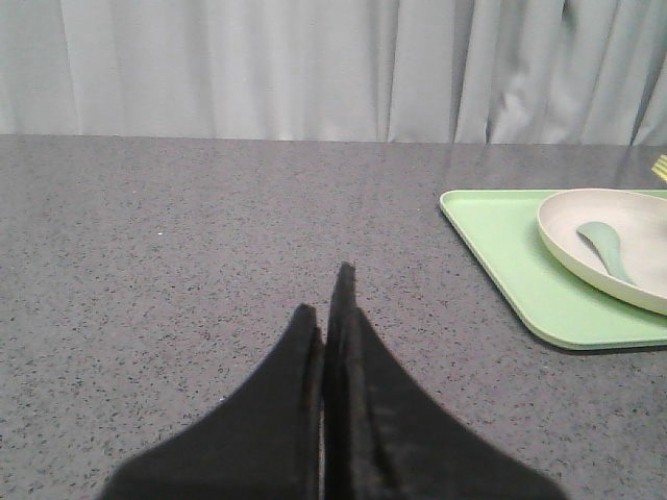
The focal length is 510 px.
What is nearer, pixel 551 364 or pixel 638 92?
pixel 551 364

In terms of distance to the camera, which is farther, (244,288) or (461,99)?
(461,99)

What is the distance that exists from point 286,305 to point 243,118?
0.414 m

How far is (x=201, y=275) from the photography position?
44.9 centimetres

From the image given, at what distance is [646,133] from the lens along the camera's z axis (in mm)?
860

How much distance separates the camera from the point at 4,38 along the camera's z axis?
0.657 meters

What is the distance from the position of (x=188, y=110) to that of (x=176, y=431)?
0.531 metres

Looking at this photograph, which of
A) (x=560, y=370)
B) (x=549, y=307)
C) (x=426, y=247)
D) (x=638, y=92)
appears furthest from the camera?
(x=638, y=92)

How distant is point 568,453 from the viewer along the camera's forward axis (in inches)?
12.30

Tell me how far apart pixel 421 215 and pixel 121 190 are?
343 mm

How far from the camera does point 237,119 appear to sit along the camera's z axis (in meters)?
0.754

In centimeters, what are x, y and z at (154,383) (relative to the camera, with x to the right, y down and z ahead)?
(-11.9, 10.4, 33.9)

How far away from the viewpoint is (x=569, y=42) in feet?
2.530

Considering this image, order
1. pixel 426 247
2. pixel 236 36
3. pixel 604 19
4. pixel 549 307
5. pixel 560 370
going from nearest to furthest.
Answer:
pixel 560 370 < pixel 549 307 < pixel 426 247 < pixel 236 36 < pixel 604 19

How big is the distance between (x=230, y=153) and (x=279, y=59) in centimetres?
15.0

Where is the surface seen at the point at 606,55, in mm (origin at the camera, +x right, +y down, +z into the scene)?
(414, -261, 786)

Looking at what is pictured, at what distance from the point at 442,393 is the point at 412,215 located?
0.264m

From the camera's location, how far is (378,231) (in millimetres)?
540

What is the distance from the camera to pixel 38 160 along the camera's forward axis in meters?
0.643

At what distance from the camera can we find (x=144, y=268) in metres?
0.454

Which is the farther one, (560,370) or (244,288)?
(244,288)

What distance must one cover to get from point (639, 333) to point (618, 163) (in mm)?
448

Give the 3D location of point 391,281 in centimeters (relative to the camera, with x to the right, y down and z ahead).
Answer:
(5.1, 4.9, 46.0)
